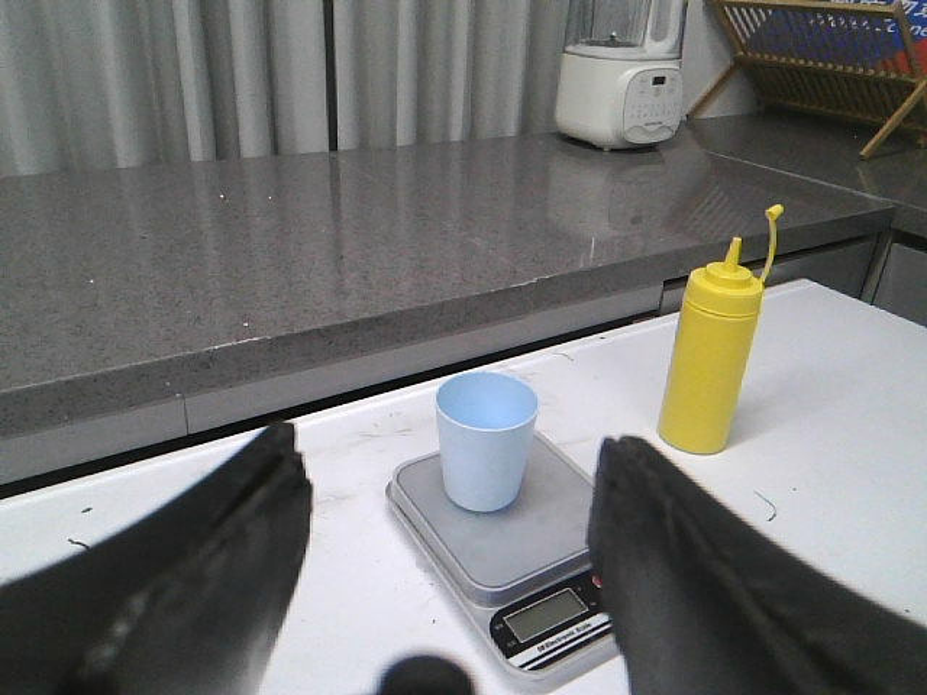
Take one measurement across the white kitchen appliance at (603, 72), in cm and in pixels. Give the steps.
Real span ≈ 22.0 cm
Endpoints: (561, 71), (681, 76)
Apparent span = √((681 − 561)² + (76 − 71)²) = 120 px
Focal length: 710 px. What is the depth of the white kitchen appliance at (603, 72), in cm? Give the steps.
Depth = focal length × real span / apparent span = 710 × 22.0 / 120 = 130.2 cm
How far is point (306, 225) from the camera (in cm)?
90.8
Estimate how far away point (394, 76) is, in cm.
128.1
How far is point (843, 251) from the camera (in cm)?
111.0
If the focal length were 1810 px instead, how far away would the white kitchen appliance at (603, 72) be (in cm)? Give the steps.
Depth = focal length × real span / apparent span = 1810 × 22.0 / 120 = 331.8 cm
